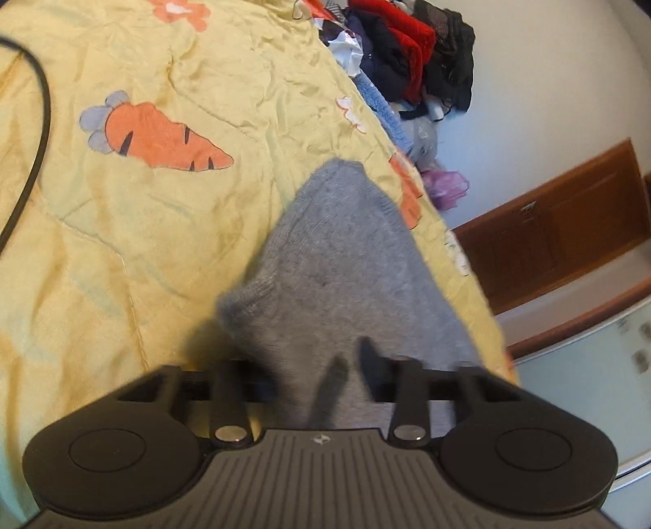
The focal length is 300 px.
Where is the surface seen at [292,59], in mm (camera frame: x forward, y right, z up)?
(320, -36, 271)

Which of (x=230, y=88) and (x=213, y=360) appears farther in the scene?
(x=230, y=88)

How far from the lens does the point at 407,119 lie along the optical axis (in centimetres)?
153.4

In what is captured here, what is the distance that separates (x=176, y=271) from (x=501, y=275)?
2.62 m

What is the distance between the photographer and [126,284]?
0.345 ft

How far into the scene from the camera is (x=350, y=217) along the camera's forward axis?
220 millimetres

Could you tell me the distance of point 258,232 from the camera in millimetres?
175

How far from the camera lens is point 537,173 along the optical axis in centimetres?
176.7

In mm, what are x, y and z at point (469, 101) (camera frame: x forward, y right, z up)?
(1705, 1048, 1194)

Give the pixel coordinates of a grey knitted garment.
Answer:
[342, 252]

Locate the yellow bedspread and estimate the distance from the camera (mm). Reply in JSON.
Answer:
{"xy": [143, 228], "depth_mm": 119}

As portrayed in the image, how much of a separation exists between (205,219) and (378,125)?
1.555 feet

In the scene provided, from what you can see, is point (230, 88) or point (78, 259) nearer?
point (78, 259)

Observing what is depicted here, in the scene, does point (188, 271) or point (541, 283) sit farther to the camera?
point (541, 283)

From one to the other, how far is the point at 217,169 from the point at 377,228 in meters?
0.13

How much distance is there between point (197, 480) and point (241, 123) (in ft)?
0.74

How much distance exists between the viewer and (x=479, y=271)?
228.5 centimetres

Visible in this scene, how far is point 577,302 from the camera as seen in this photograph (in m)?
1.85

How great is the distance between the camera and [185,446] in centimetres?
5.2
